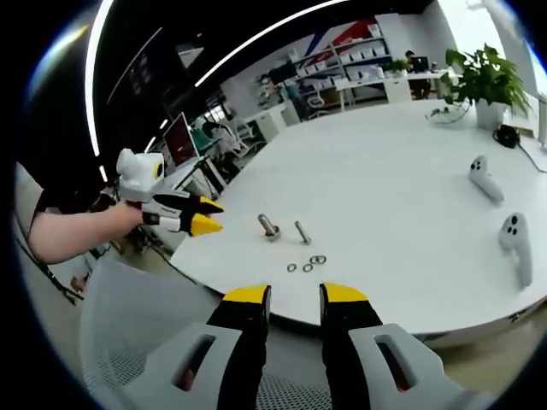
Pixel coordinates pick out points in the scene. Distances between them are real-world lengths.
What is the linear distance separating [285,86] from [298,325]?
4.297 metres

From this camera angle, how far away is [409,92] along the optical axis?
1.900m

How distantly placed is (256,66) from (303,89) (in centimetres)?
173.2

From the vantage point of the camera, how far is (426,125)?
507mm

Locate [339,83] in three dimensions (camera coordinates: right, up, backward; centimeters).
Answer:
(81.8, 193.2, -230.4)

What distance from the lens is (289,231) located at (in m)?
0.413

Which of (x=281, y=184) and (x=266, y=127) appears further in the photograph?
(x=266, y=127)

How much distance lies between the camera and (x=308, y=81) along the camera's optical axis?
14.862 ft

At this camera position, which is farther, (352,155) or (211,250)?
(352,155)

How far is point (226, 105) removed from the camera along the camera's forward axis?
17.089 feet

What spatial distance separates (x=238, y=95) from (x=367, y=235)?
247.44 inches

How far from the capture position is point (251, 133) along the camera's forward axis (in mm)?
3732

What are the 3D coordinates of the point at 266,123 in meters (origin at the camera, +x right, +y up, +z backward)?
(-0.440, 1.664, -3.395)

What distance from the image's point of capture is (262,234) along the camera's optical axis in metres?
0.444

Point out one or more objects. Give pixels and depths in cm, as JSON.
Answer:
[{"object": "white table", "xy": [402, 172], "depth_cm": 39.0}]

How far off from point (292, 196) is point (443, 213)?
15.31 inches

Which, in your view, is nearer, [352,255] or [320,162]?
[352,255]

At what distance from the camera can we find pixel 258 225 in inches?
18.92
